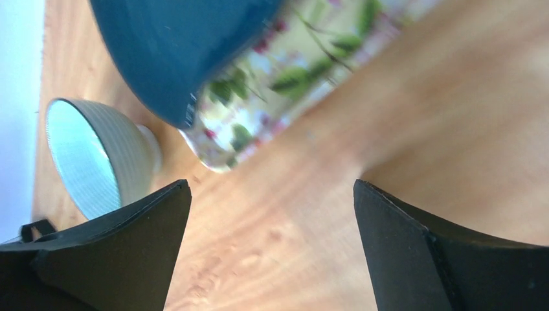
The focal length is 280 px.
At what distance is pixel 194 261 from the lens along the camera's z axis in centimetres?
28.1

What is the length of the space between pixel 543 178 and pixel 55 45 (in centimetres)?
43.4

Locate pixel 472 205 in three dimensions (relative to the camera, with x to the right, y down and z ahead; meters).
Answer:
(0.091, 0.023, 0.124)

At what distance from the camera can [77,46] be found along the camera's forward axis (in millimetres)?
287

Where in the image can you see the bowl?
[98,156]

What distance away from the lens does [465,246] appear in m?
0.063

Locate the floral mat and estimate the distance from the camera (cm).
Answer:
(285, 72), 15.7 cm

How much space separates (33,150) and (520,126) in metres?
0.659

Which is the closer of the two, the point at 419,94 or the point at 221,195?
the point at 419,94

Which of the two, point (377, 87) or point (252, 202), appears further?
point (252, 202)

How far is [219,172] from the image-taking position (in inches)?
8.50

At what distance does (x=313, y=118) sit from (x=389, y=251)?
80 mm

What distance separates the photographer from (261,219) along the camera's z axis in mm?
206

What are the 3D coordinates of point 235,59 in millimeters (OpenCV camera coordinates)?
(-22, -58, 169)

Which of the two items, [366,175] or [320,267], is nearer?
[366,175]

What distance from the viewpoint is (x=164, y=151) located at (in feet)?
0.826

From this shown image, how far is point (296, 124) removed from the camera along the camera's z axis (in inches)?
6.48

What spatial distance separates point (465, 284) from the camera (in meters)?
0.063

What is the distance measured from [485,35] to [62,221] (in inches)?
25.76
